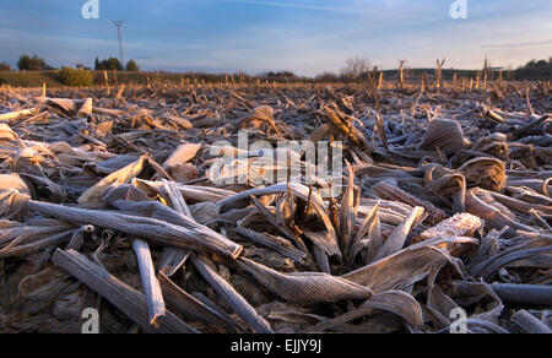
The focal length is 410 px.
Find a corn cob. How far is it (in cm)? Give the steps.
Pixel: (409, 200)
Endpoints: (374, 185), (444, 217)
Apparent span = sqrt((444 - 374)^2 + (217 - 185)^2) = 77 px
Real span ≈ 14.0 cm
Depth = focal length * real span / apparent span = 410 * 14.0 / 77 = 74.5 cm
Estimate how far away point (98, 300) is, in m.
0.480
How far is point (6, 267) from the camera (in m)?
0.521
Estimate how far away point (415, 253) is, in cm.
53.8
